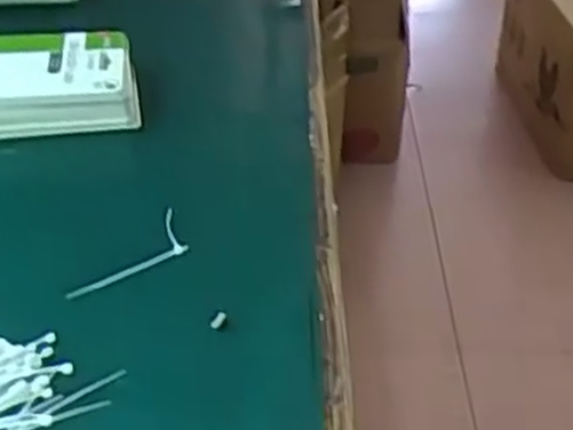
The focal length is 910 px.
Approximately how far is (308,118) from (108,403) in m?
0.285

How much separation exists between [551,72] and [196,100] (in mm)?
1451

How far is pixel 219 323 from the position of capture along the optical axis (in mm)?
464

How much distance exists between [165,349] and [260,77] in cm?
29.5

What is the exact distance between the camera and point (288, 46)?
0.734m

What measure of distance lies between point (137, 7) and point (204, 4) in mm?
64

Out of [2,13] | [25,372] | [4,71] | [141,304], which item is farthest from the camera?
[2,13]

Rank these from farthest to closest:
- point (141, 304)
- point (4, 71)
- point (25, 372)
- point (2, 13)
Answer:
point (2, 13) > point (4, 71) > point (141, 304) > point (25, 372)

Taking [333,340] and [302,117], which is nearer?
[333,340]

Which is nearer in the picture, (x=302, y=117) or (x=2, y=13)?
(x=302, y=117)

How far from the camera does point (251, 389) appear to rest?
17.22 inches

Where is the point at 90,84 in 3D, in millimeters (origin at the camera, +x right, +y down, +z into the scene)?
(-133, -89, 620)

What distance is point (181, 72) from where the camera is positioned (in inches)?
27.80

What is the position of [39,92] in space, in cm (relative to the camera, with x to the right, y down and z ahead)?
(-16.6, -8.3, 61.0)

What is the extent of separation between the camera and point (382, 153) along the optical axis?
200.7cm

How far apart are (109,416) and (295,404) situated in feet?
0.285

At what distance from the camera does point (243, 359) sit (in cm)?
45.5

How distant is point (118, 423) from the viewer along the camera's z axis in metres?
0.412

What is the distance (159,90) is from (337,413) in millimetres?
348

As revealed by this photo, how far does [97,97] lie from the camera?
24.26 inches

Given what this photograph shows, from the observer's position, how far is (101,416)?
0.416 meters

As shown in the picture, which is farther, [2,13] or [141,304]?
[2,13]

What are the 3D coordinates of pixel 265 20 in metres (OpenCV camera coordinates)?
(-0.018, -0.166, 0.779)
